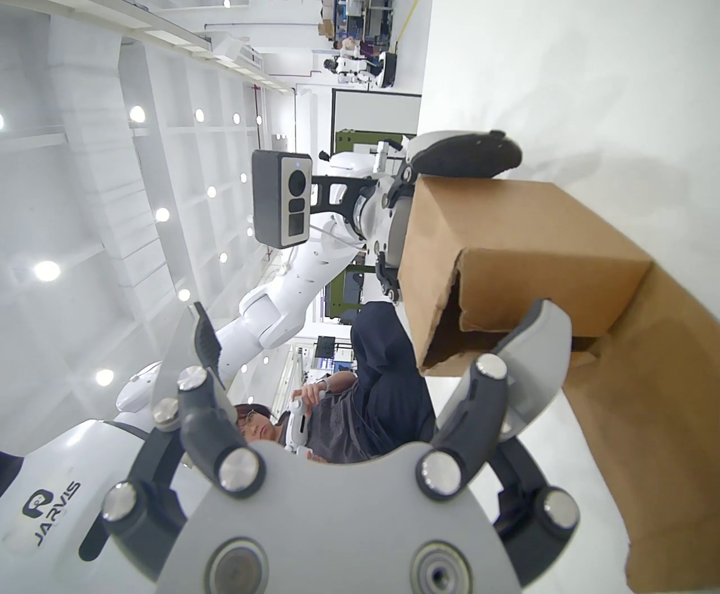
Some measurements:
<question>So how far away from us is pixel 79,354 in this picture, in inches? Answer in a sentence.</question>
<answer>Relative to the camera, pixel 79,354 sits at a depth of 142.2 inches.</answer>
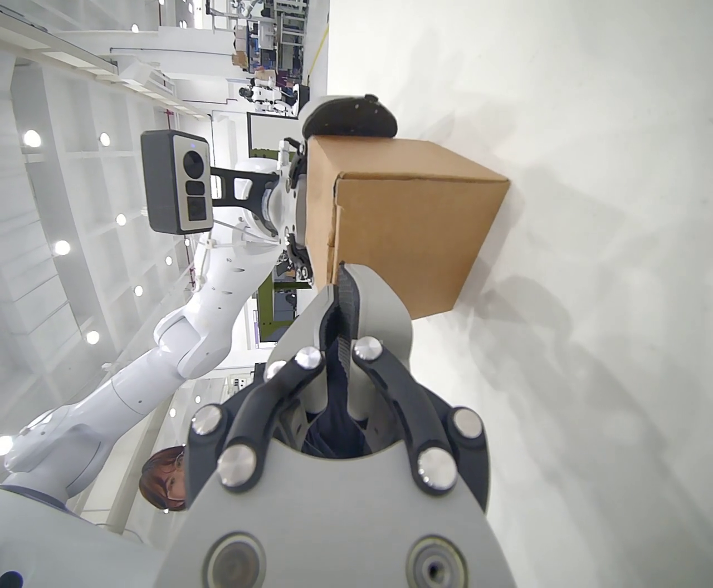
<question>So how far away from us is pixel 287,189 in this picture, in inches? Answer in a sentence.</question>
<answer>Relative to the camera, pixel 287,189 sits at a depth of 8.4 inches.</answer>
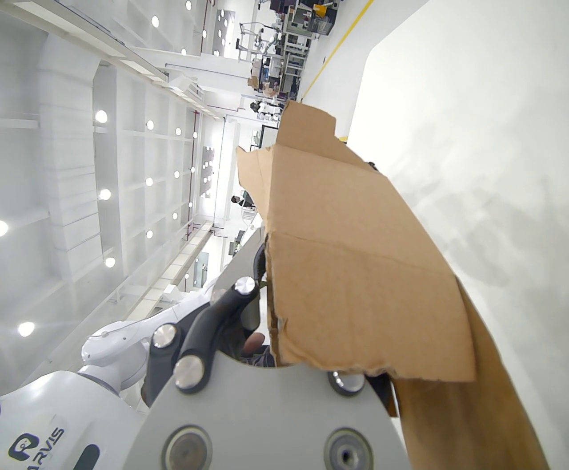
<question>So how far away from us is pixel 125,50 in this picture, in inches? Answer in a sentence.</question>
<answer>Relative to the camera, pixel 125,50 sits at a depth of 138.6 inches.</answer>
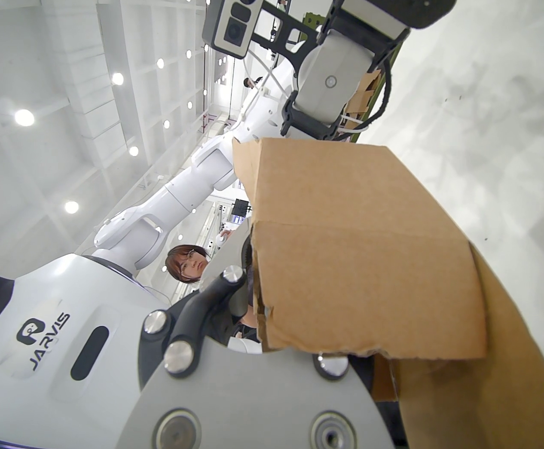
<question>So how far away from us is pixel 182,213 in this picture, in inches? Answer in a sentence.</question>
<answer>Relative to the camera, pixel 182,213 sits at a depth of 19.1 inches.</answer>
